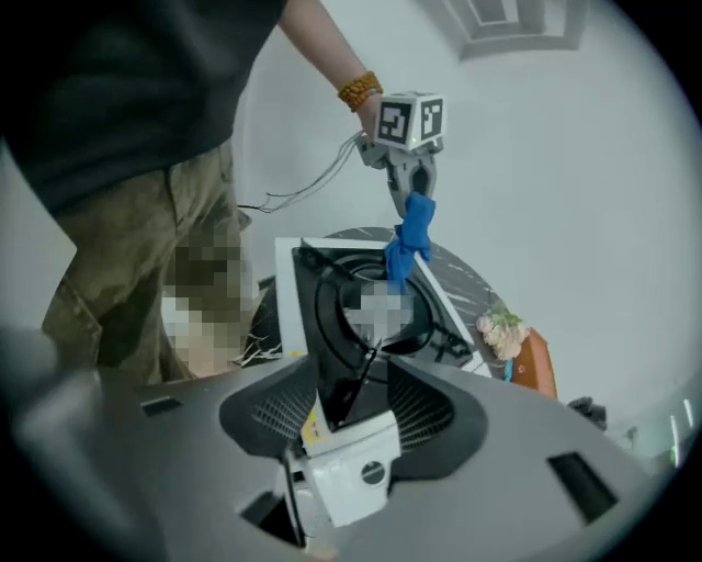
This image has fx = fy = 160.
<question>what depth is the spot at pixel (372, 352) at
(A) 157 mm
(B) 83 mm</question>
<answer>A</answer>
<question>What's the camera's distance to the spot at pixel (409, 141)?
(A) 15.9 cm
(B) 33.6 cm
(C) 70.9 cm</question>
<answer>A</answer>
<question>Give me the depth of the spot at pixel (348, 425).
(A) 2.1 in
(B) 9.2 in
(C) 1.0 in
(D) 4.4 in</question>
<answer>D</answer>
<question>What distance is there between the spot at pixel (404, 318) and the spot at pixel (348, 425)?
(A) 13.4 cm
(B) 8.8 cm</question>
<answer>A</answer>
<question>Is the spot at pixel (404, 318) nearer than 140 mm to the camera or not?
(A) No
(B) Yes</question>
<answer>A</answer>
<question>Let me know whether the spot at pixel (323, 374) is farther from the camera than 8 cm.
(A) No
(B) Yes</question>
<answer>B</answer>
